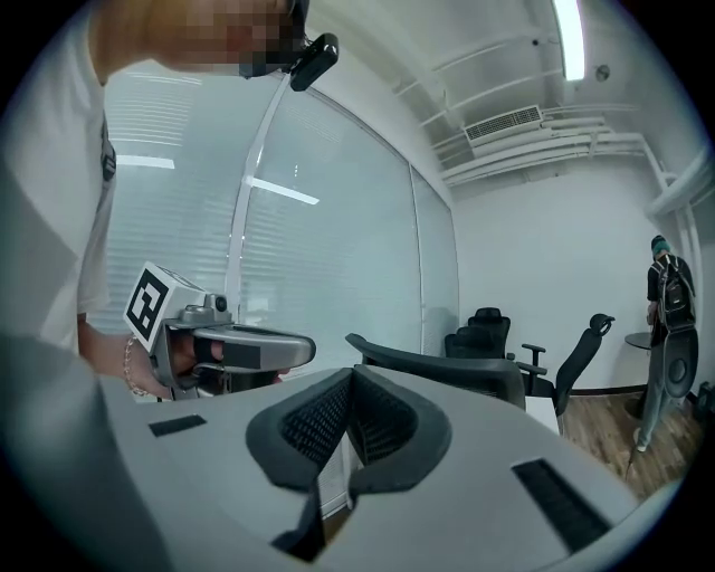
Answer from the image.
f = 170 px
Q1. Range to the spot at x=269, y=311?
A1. 19.6 in.

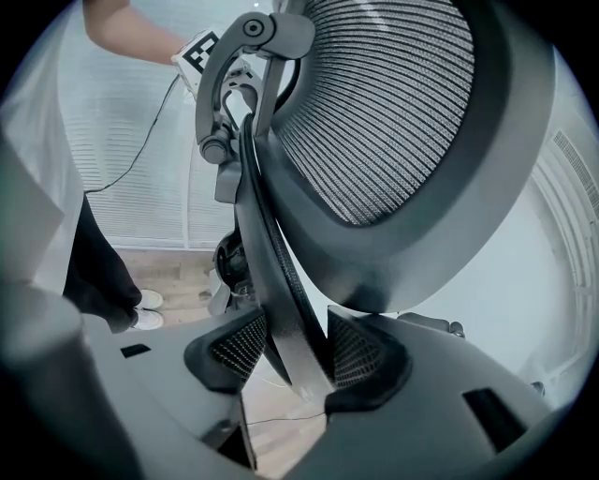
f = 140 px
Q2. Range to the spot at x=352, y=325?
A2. 2.9 in.

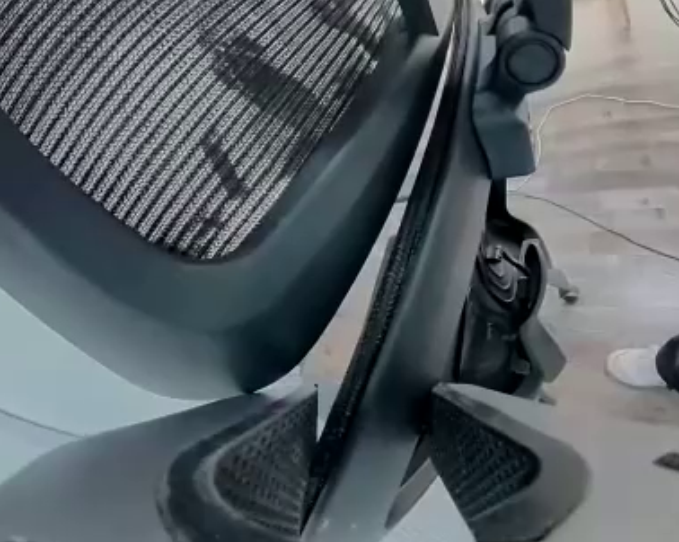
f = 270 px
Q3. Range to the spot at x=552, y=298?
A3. 33.0 in.

